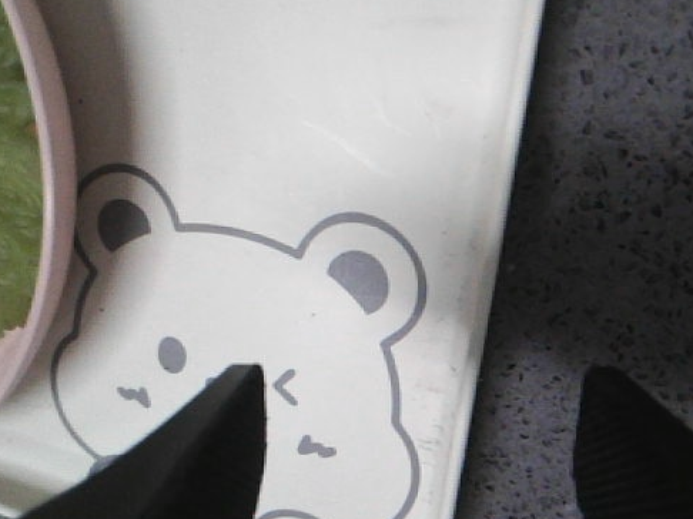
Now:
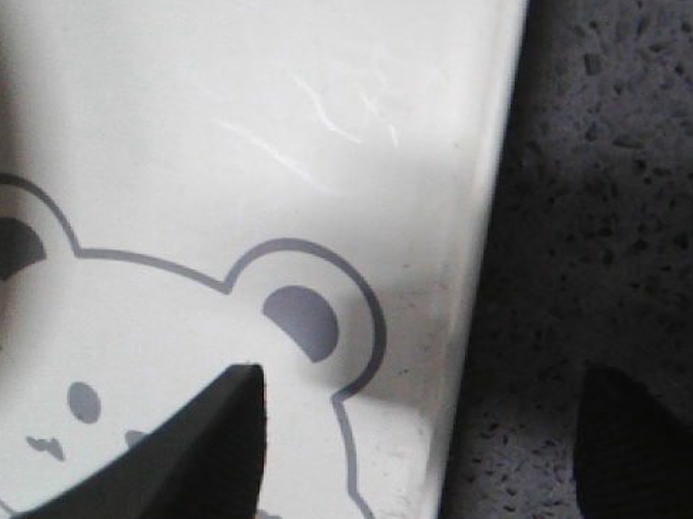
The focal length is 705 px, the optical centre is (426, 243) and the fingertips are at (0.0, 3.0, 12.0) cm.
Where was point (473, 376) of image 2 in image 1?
[495, 324]
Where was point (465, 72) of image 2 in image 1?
[492, 83]
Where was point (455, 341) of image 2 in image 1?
[482, 295]
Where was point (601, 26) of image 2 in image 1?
[592, 49]
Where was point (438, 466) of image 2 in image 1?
[467, 403]
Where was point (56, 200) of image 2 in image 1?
[162, 183]
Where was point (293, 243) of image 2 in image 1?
[354, 216]
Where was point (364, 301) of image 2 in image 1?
[410, 262]
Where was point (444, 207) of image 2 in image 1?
[474, 187]
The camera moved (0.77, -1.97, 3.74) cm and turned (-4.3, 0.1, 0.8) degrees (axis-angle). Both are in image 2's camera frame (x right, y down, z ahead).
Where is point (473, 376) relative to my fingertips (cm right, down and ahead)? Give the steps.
In image 1: (495, 324)
Lens distortion: small
Corrected for the turn = (495, 324) rotated by (4.3, -0.1, -0.8) degrees = (494, 270)
Disparity in y = 270 − 376 = -106 px
Pixels from centre = 270 − 243 = 27 px
Depth = (focal length × move down − pixels from centre × move ahead) / disparity = (705 × (-1.97) − 27 × 3.74) / (-106) = (-1388.85 − 100.98) / (-106) = -1489.83 / (-106) = 14.1 cm
Right of the camera = (x − centre x) × depth / focal length = (473 − 426) × 14.1 / 705 = 0.9 cm
Down from the camera = (y − centre y) × depth / focal length = (376 − 243) × 14.1 / 705 = 2.7 cm
From the fingertips = (right, down, depth) − fingertips = (0.9, 2.7, 14.1) − (0.0, 3.0, 12.0) = (0.9, -0.3, 2.1) cm
Between the fingers? no
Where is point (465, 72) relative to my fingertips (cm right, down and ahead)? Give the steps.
In image 1: (492, 83)
Lens distortion: small
Corrected for the turn = (492, 83) rotated by (4.3, -0.1, -0.8) degrees = (489, 25)
Disparity in y = 25 − 72 = -47 px
Pixels from centre = 25 − 243 = -218 px
Depth = (focal length × move down − pixels from centre × move ahead) / disparity = (705 × (-1.97) − (-218) × 3.74) / (-47) = (-1388.85 − (-815.32)) / (-47) = -573.53 / (-47) = 12.2 cm
Right of the camera = (x − centre x) × depth / focal length = (465 − 426) × 12.2 / 705 = 0.7 cm
Down from the camera = (y − centre y) × depth / focal length = (72 − 243) × 12.2 / 705 = -3.0 cm
From the fingertips = (right, down, depth) − fingertips = (0.7, -3.0, 12.2) − (0.0, 3.0, 12.0) = (0.7, -6.0, 0.2) cm
Between the fingers? no
